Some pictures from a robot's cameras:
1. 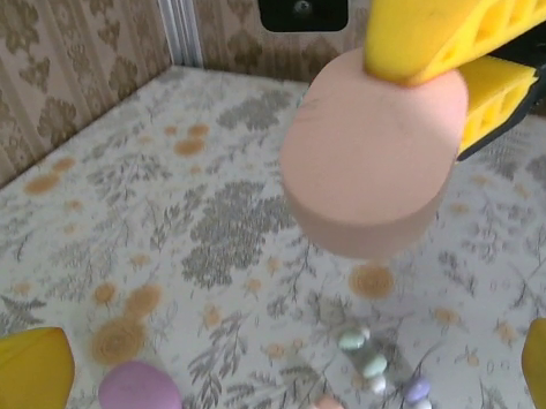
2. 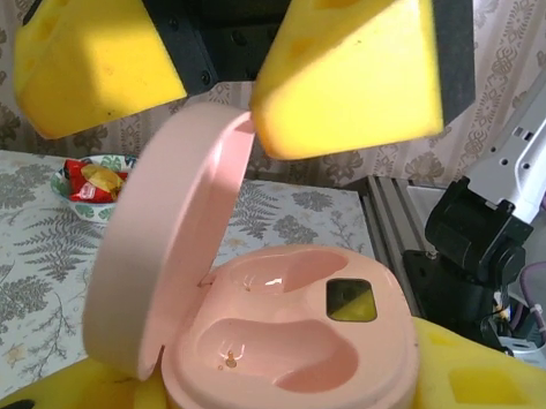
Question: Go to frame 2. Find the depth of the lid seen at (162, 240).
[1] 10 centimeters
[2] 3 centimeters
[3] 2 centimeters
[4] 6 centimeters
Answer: [4] 6 centimeters

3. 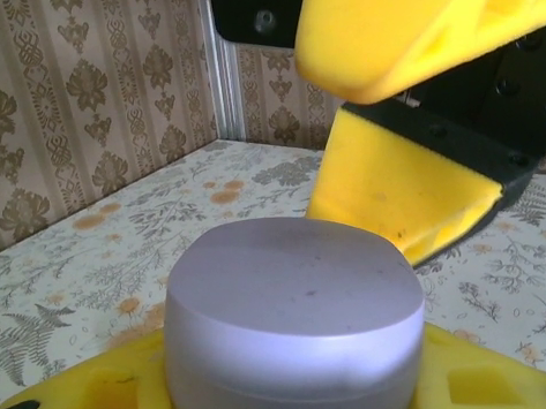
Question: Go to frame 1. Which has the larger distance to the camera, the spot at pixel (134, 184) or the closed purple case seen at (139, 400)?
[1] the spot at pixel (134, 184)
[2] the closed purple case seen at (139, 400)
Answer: [1] the spot at pixel (134, 184)

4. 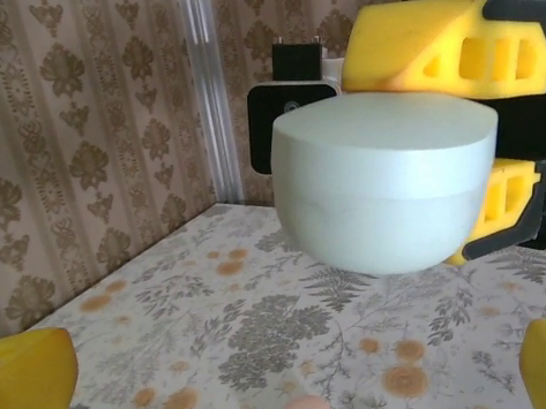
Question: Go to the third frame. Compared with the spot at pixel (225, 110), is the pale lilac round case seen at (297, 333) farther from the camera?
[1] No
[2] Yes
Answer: [1] No

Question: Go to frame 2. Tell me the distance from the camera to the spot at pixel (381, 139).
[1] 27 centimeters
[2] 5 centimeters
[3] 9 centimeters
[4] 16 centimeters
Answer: [3] 9 centimeters

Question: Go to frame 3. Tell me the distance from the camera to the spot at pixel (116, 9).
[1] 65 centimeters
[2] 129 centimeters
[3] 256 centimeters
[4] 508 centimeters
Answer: [1] 65 centimeters

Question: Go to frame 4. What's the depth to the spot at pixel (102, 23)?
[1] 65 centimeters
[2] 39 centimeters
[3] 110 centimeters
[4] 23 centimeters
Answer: [1] 65 centimeters

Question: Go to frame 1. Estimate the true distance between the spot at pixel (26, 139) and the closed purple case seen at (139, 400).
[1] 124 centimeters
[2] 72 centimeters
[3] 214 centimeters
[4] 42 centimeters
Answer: [4] 42 centimeters

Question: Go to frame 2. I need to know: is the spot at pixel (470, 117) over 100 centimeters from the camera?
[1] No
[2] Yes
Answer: [1] No

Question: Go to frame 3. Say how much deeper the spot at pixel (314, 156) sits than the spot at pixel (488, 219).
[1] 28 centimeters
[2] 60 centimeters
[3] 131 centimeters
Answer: [2] 60 centimeters

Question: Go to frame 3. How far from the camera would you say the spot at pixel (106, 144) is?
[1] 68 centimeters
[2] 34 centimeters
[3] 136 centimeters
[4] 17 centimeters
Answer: [1] 68 centimeters

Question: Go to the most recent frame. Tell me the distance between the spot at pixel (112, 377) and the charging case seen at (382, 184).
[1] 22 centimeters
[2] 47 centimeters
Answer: [2] 47 centimeters

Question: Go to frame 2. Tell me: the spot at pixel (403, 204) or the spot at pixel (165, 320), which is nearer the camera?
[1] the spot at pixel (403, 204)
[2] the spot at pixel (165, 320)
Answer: [2] the spot at pixel (165, 320)

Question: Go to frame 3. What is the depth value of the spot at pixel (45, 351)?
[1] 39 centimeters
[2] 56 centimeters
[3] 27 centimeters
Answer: [1] 39 centimeters

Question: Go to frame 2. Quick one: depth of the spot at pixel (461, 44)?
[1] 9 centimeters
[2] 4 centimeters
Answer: [1] 9 centimeters

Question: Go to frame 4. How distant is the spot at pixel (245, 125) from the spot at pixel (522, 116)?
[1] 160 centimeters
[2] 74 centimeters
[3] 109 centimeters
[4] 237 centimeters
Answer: [2] 74 centimeters

